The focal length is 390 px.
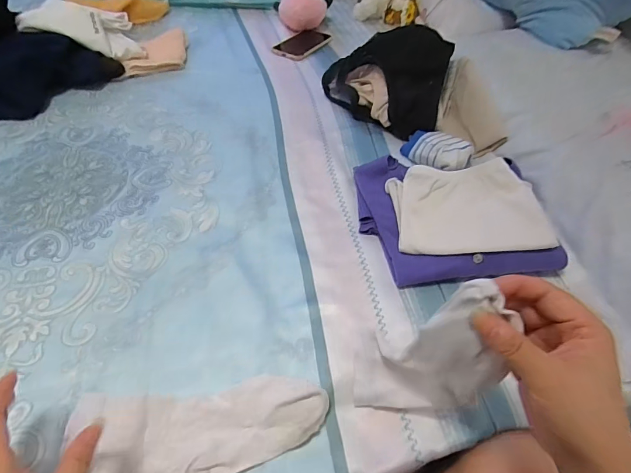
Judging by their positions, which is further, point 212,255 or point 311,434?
point 212,255

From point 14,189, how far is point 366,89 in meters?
0.572

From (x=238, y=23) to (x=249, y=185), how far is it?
1.929ft

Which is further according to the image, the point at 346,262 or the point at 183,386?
the point at 346,262

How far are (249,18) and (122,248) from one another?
74.0 centimetres

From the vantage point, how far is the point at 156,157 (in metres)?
0.596

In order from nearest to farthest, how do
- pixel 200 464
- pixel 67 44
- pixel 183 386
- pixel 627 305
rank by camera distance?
1. pixel 200 464
2. pixel 183 386
3. pixel 627 305
4. pixel 67 44

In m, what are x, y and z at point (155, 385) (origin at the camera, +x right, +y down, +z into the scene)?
(-0.156, 0.145, 0.377)

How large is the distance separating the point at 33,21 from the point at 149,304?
0.615 metres

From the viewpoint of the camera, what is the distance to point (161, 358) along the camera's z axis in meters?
0.399

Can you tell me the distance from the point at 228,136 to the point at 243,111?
7.5 centimetres

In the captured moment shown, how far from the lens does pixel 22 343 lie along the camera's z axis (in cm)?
39.9

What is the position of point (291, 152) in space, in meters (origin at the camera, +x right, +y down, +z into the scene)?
(-0.040, -0.137, 0.630)

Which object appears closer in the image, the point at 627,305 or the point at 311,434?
the point at 311,434

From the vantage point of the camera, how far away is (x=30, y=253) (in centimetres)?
46.9

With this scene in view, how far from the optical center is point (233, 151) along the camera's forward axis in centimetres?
62.3

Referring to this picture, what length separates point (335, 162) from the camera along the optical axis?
0.614 metres

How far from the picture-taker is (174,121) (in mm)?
656

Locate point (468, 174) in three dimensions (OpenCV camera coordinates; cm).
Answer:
(21.6, -8.8, 54.3)

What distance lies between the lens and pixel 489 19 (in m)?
0.852

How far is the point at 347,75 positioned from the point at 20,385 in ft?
2.160

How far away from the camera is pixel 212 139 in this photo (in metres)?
0.638

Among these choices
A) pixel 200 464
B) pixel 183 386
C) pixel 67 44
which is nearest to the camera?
pixel 200 464
